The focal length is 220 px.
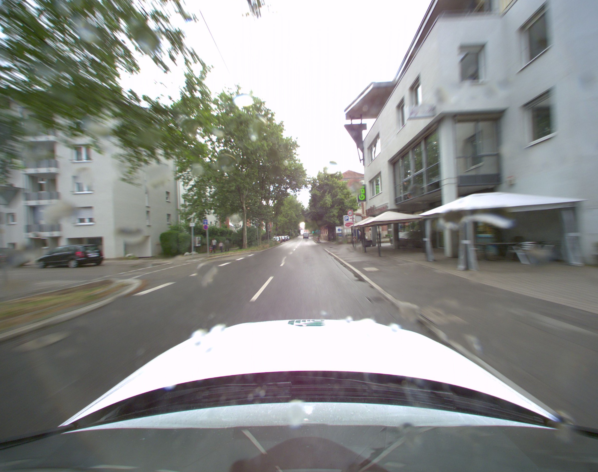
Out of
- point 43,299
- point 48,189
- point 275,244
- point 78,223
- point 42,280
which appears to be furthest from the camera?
point 275,244

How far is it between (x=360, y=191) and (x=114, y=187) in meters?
22.4

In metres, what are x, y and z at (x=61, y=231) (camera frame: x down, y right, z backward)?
(-0.28, -20.65, -19.11)

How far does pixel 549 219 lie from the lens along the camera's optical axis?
8351mm

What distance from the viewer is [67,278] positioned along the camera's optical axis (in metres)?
11.0

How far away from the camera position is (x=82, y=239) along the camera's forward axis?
20.6 m

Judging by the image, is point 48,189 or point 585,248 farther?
point 48,189

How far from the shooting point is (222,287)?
259 inches

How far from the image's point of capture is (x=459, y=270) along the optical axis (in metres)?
7.67

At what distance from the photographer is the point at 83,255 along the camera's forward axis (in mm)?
15562

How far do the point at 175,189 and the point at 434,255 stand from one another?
31605 mm

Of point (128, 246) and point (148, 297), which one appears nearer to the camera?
point (148, 297)

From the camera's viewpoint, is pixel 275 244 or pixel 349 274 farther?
pixel 275 244

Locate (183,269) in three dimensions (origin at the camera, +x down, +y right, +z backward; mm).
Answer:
(1739, -6059, -11371)

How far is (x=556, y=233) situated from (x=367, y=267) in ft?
22.5

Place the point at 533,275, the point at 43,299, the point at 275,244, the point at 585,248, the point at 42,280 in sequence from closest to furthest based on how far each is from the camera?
1. the point at 43,299
2. the point at 533,275
3. the point at 585,248
4. the point at 42,280
5. the point at 275,244

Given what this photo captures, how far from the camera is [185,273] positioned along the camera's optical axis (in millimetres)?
9557

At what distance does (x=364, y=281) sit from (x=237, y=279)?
4382mm

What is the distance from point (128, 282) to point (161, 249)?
17.6 meters

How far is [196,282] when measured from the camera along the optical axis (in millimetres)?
7538

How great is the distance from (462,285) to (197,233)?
2720 centimetres

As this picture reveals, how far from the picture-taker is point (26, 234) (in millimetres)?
18846

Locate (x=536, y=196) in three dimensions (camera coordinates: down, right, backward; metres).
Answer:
(-1.36, 8.40, -8.07)
